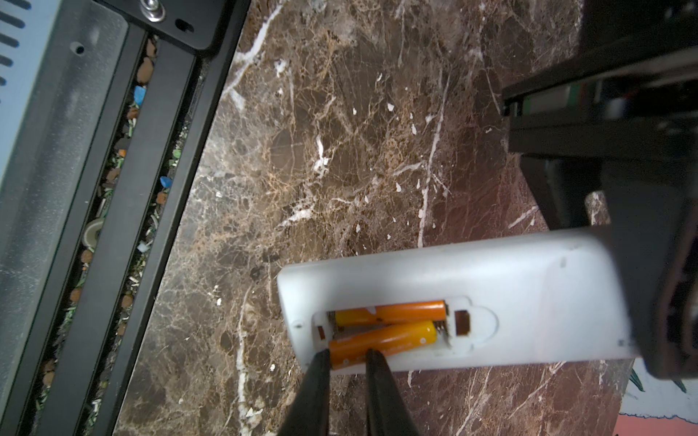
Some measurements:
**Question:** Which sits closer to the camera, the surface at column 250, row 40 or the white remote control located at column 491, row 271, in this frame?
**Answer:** the white remote control located at column 491, row 271

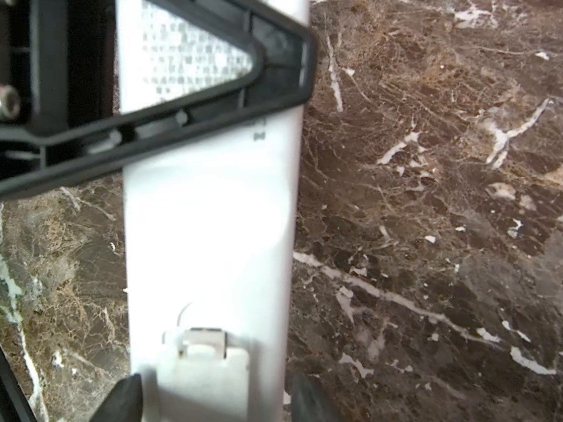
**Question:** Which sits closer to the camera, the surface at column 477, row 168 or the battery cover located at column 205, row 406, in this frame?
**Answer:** the battery cover located at column 205, row 406

